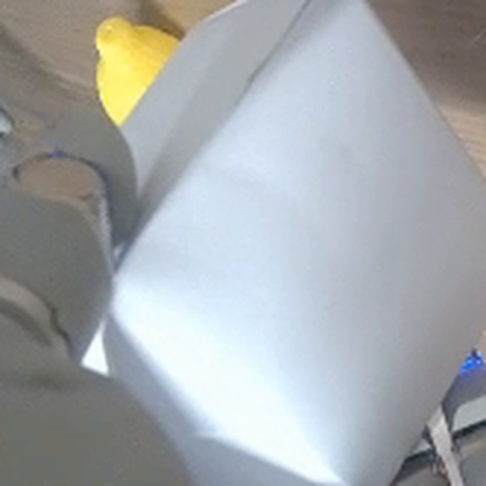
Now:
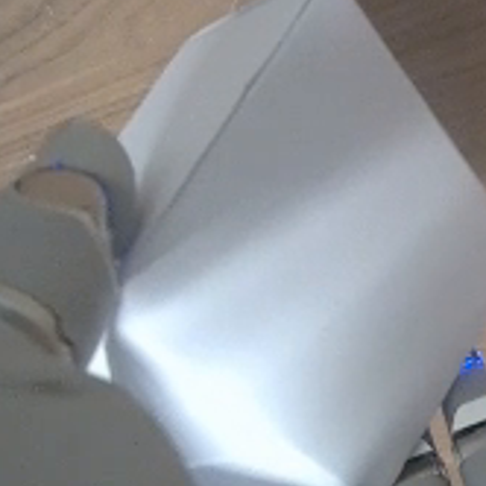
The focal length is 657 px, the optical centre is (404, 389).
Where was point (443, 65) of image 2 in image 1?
out of view
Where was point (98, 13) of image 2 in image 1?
out of view
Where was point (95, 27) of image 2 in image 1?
out of view
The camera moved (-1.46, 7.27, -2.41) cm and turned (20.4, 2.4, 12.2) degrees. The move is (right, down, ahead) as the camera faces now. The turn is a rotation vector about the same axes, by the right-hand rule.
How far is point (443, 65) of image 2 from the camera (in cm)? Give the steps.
Match in image 1: out of view, so can't triangulate
Estimated depth ~ 26.0 cm
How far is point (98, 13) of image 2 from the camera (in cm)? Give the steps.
Match in image 1: out of view, so can't triangulate
Estimated depth ~ 29.3 cm
